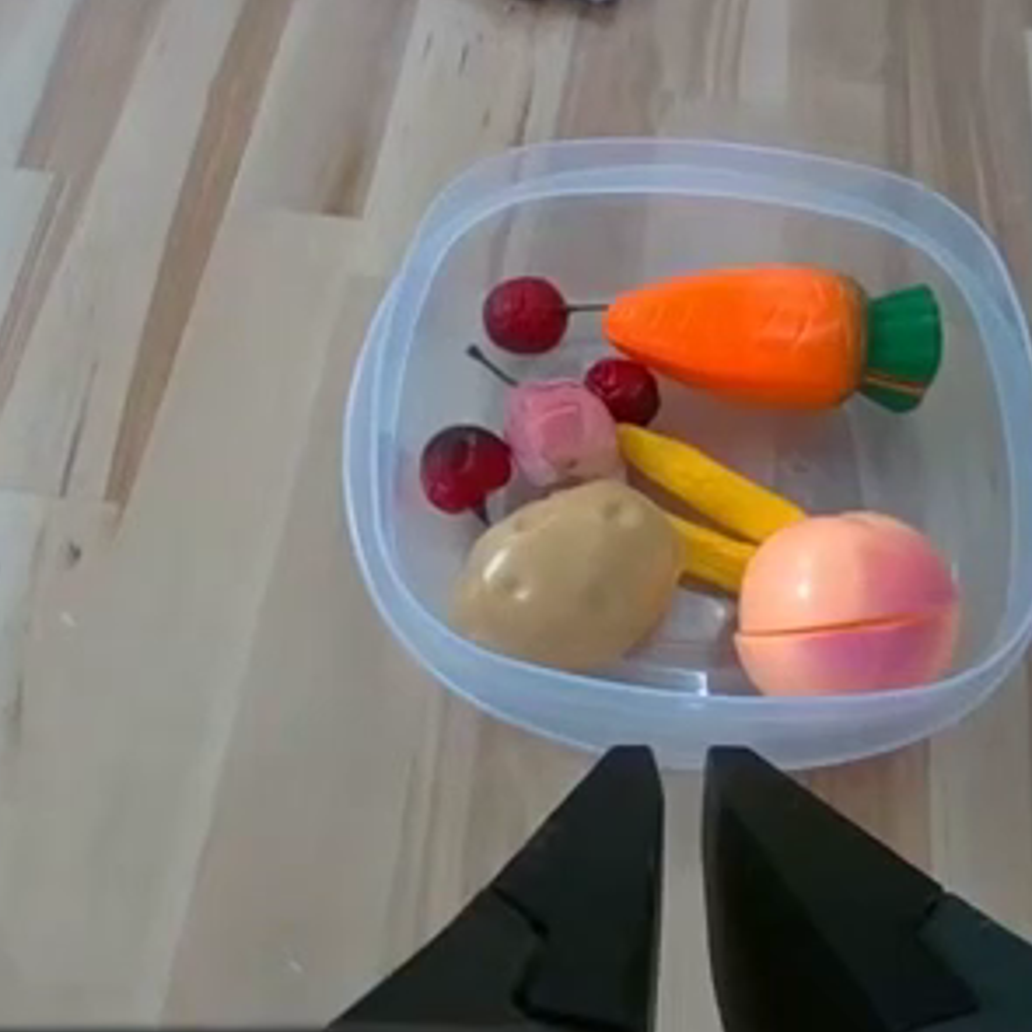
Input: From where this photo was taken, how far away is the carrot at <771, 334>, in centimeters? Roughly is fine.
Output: Approx. 30 centimeters.
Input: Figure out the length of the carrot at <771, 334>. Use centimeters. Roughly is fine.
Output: Approx. 9 centimeters.
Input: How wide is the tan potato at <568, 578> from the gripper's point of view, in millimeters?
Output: Approx. 47 millimeters.
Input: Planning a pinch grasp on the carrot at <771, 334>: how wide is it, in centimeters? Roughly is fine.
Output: Approx. 4 centimeters.
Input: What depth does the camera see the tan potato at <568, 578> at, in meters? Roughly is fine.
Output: Approx. 0.27 meters.
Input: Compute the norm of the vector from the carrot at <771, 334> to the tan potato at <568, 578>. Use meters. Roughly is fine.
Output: Approx. 0.09 meters.
